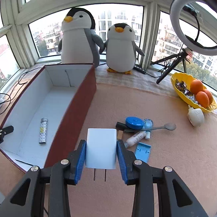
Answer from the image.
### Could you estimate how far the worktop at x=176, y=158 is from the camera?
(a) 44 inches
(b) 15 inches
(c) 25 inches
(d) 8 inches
d

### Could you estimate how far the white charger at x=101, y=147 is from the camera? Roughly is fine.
4 inches

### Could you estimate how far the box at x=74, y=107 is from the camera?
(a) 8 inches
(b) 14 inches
a

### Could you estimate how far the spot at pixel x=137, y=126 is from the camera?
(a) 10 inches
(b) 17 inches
a

